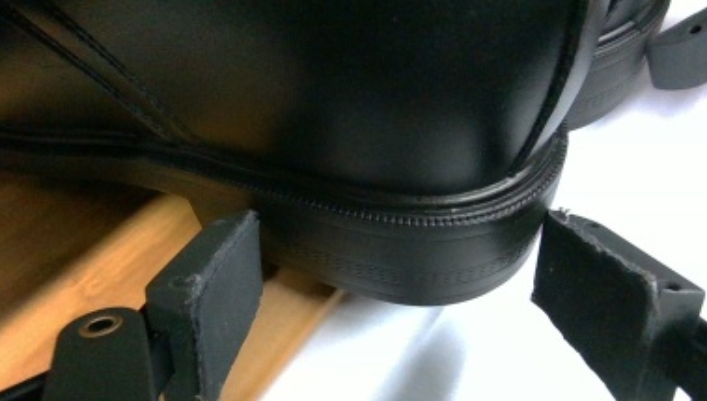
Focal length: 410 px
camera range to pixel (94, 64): 8.3 centimeters
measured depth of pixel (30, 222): 14.7 centimeters
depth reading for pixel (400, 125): 7.0 centimeters
